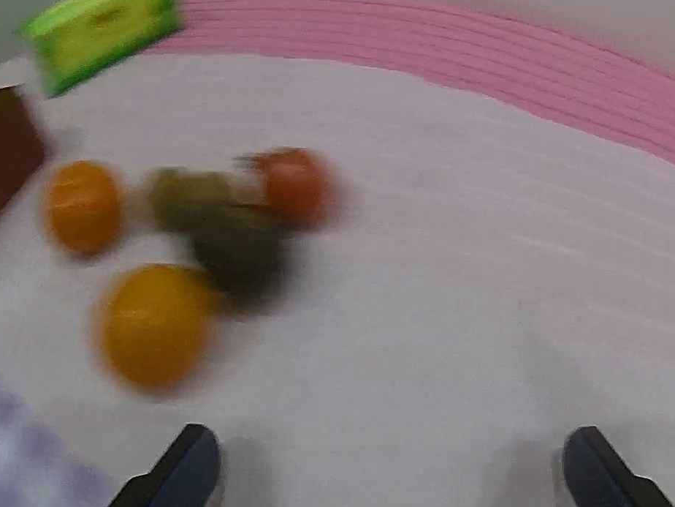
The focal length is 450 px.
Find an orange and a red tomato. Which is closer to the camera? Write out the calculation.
Orange: at (155, 313), depth: about 11.7 cm
Red tomato: at (297, 184), depth: about 15.8 cm
Comparison: 11.7 < 15.8
Closer to the camera: orange
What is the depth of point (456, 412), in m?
0.13
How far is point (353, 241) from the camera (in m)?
0.17
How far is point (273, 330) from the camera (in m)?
0.15
